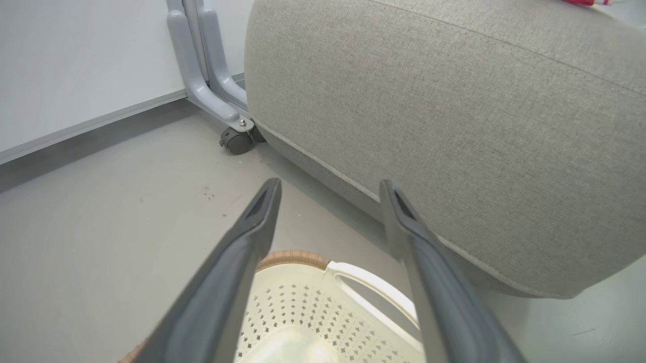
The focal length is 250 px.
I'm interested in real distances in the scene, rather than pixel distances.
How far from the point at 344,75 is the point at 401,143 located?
0.329 feet

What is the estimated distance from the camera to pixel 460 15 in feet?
0.737

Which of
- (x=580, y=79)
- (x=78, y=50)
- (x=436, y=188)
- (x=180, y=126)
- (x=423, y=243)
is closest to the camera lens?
(x=423, y=243)

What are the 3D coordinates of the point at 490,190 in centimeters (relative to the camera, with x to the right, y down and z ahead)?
(16.2, 1.7, 23.7)

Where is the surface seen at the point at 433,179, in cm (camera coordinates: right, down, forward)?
(12.0, 0.6, 26.9)

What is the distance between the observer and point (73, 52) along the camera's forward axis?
379 millimetres

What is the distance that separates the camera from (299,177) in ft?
1.664

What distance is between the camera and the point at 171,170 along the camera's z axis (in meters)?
0.484

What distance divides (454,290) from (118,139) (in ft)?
2.226

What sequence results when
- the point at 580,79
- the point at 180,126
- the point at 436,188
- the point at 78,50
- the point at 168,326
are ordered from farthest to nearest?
the point at 180,126 > the point at 78,50 > the point at 436,188 > the point at 580,79 > the point at 168,326

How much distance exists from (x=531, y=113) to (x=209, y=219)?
1.451 ft

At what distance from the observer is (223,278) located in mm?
62

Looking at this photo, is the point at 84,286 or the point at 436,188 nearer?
the point at 436,188

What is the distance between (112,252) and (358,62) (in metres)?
0.435

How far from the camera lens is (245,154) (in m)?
0.541

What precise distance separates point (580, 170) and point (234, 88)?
61.0cm

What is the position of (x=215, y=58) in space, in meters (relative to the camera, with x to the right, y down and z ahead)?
(-0.248, -0.267, 0.564)

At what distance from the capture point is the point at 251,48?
1.212 ft

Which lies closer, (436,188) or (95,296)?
(436,188)

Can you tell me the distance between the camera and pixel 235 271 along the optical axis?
0.213 feet

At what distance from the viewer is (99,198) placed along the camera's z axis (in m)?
0.418

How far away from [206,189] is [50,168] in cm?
31.1

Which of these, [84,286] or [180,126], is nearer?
[84,286]
